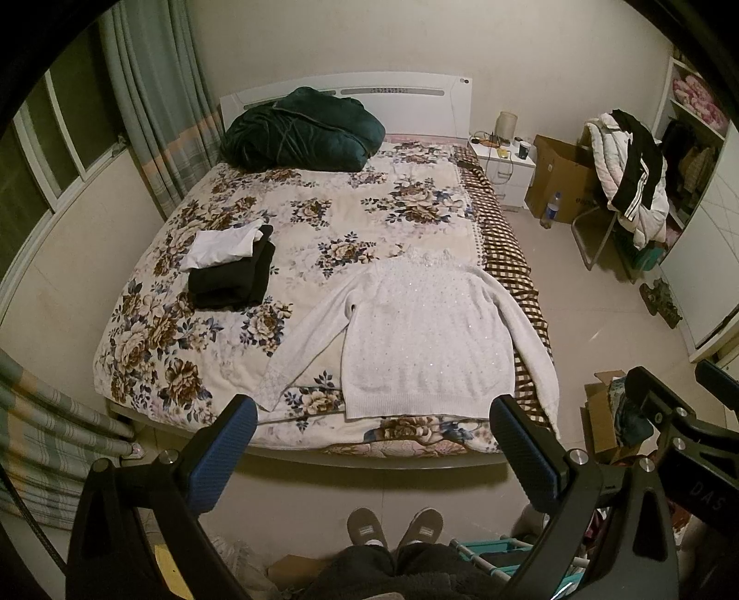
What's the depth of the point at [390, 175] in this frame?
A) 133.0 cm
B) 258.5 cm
A
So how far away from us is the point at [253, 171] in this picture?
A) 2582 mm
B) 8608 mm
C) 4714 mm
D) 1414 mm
D
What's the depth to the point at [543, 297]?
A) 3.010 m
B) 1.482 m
B
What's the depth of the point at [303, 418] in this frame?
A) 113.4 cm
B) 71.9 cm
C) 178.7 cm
B
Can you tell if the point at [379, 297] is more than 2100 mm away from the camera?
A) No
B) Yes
A
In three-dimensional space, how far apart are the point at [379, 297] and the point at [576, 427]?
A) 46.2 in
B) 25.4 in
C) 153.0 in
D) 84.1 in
A
